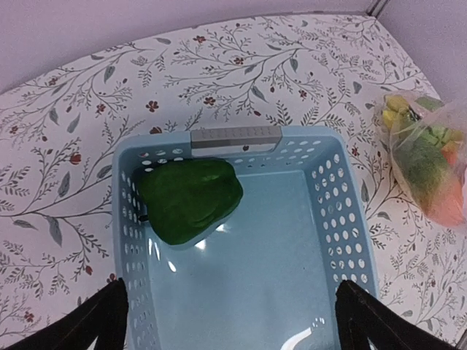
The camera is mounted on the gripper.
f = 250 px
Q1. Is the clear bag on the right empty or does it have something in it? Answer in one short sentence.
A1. The clear bag has colourful things in it.

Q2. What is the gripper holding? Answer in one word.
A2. Nothing

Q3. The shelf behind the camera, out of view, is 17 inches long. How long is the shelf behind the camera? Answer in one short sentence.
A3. The shelf is 17 inches long.

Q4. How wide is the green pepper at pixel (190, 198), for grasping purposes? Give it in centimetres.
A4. 8.6 cm.

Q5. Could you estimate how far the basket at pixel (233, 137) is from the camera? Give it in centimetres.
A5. 20.5 cm.

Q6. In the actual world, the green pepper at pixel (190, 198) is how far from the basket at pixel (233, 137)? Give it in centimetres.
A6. 6.2 cm.

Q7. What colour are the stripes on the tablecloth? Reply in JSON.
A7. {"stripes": false, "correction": "The tablecloth has no stripes; it has a pattern of leaves, stems and small flowers."}

